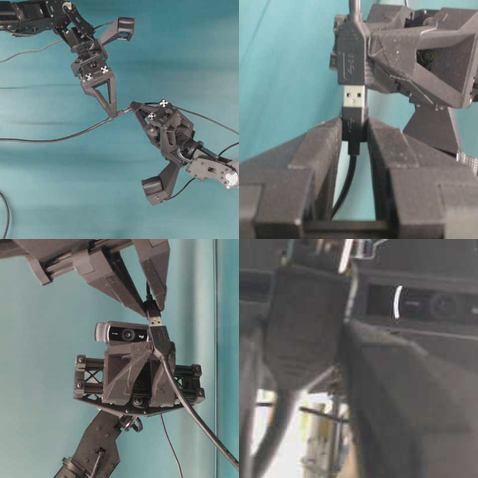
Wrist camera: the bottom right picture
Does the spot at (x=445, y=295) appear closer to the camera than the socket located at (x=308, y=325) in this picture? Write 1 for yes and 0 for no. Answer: 0
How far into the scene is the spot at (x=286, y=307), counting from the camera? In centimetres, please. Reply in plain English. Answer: The spot at (x=286, y=307) is at a depth of 15.8 centimetres.
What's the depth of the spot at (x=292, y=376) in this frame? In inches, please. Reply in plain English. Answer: The spot at (x=292, y=376) appears at a camera distance of 6.3 inches.
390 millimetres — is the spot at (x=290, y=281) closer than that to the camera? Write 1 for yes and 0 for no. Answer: 1
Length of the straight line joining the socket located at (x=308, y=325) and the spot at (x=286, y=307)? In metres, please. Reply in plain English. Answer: From the socket located at (x=308, y=325) to the spot at (x=286, y=307) it is 0.006 metres.
